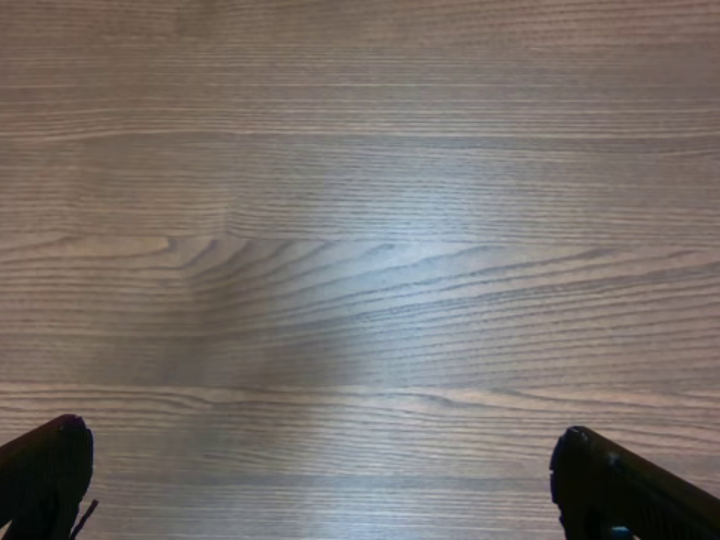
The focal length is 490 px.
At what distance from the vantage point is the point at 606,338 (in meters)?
0.424

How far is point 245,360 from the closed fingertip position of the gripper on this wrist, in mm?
315

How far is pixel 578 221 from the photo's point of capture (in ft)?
1.402

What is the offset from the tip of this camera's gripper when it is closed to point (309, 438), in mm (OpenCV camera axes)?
(-34, 104, 302)

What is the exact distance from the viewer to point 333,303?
0.404m

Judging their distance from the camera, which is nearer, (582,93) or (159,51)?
(159,51)

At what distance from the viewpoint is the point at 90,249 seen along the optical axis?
1.272 ft

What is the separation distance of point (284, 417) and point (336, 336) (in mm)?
79

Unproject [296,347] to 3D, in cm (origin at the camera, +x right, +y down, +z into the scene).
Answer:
(-5.3, 6.4, 40.0)

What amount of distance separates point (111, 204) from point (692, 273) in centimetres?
49.5

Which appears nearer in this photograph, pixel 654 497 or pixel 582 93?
pixel 654 497

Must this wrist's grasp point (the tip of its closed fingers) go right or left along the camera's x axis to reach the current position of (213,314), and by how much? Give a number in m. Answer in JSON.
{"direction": "left", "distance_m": 0.113}

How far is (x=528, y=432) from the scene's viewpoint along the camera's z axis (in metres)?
0.414

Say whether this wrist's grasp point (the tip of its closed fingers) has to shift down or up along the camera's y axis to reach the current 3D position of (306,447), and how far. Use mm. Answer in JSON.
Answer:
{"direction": "down", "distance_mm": 112}

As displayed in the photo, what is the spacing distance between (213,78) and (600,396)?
0.422 metres

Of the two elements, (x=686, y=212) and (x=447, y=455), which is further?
(x=686, y=212)

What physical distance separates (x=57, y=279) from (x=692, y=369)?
53.8cm

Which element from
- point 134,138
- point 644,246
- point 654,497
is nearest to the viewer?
point 654,497

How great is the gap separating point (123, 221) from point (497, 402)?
1.133 feet

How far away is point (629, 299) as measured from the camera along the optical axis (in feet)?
1.404

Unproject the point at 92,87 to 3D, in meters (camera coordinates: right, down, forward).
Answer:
(-0.226, -0.154, 0.395)

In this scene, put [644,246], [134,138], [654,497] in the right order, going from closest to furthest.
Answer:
1. [654,497]
2. [134,138]
3. [644,246]

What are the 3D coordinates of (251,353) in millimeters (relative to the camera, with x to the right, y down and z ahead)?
(-90, 69, 396)

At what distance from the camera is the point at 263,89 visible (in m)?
0.408

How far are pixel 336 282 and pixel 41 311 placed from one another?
0.245m

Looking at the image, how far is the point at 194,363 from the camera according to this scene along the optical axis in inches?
15.39

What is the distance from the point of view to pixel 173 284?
0.393m
